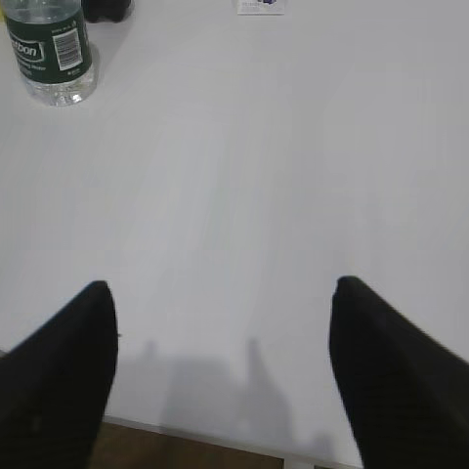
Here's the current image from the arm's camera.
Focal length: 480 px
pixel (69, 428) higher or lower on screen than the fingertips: lower
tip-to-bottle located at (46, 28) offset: 4.8 in left, then 2.1 in up, then 10.5 in forward
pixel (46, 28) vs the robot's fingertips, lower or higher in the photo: higher
